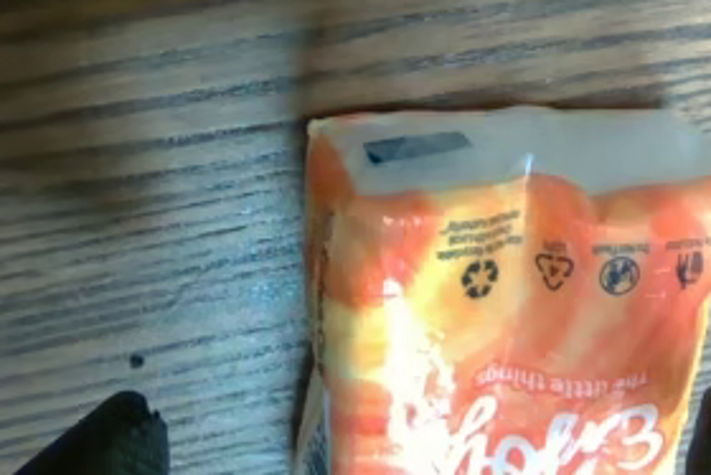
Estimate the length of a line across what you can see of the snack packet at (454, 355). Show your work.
Real span: about 4.5 cm
Endpoints: (316, 353), (697, 361)
Apparent span = sqrt((697 - 316)^2 + (361 - 353)^2) = 381 px
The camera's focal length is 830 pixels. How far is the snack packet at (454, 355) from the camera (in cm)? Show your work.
Depth = focal length * real span / apparent span = 830 * 4.5 / 381 = 9.8 cm
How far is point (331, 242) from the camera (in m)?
0.09
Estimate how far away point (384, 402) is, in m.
0.09
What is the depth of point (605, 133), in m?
0.11
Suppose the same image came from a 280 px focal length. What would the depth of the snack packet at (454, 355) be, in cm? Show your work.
Depth = focal length * real span / apparent span = 280 * 4.5 / 381 = 3.3 cm
